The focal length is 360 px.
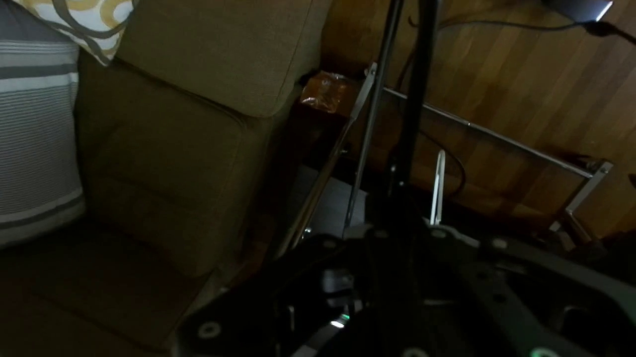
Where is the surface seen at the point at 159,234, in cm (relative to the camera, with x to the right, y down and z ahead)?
(-45.3, 15.4, 102.6)

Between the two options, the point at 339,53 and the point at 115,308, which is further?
the point at 339,53

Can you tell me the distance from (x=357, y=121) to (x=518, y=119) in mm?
500

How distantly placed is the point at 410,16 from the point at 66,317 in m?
1.212

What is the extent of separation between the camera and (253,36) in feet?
2.362

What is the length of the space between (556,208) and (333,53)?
2.937 feet

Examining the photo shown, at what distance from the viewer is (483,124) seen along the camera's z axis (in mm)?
1154

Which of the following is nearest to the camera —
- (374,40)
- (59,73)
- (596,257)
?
(596,257)

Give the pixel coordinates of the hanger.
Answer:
(438, 188)

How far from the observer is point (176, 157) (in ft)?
2.953

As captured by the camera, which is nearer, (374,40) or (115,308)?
(115,308)

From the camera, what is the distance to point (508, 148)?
116.7 cm

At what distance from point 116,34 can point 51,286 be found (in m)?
0.647

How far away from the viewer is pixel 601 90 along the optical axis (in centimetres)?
105.2

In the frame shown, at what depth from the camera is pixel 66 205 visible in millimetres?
1004

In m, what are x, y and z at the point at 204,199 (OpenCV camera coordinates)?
(-0.296, 0.051, 0.937)

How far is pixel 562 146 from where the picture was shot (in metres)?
1.135

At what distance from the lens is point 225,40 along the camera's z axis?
0.733 meters
